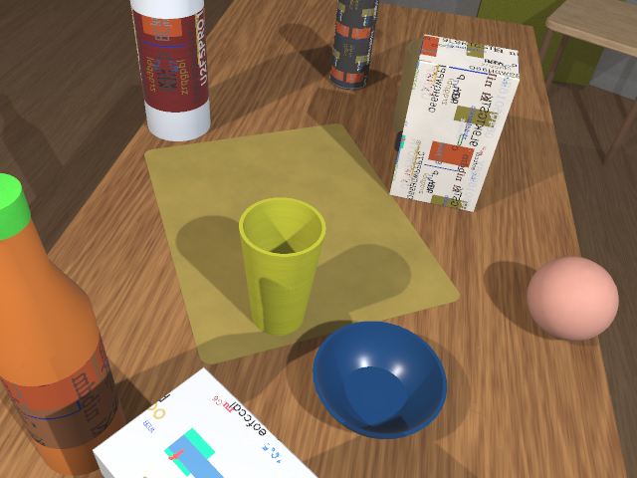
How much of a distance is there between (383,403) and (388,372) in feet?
0.097

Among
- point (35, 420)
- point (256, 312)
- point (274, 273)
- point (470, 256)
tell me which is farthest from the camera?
point (470, 256)

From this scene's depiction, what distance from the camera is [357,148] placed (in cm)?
72.0

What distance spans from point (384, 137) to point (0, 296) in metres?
0.532

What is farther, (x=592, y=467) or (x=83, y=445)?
(x=592, y=467)

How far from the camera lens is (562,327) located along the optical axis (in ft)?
1.621

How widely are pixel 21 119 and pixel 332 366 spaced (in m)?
2.140

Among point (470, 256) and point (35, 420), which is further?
point (470, 256)

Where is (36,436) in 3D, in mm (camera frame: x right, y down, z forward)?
(-181, 127, 376)

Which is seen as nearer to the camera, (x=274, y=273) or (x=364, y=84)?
(x=274, y=273)

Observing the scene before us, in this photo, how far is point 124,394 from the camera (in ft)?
1.500

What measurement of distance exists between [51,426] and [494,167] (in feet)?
1.826

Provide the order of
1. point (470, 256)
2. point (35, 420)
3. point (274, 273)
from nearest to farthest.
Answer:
point (35, 420), point (274, 273), point (470, 256)

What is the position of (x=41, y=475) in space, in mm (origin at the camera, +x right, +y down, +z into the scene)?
(-193, 164, 408)

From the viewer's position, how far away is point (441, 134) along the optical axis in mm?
594

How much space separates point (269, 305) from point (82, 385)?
0.541 ft

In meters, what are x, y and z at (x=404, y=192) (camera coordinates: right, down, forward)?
(0.096, -0.051, 0.653)

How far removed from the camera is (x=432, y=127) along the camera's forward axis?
23.26 inches

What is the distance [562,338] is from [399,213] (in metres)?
0.213

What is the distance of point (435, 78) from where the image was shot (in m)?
0.555

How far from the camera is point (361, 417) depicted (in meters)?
0.455

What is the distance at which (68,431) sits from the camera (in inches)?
14.53

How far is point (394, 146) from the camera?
0.728m
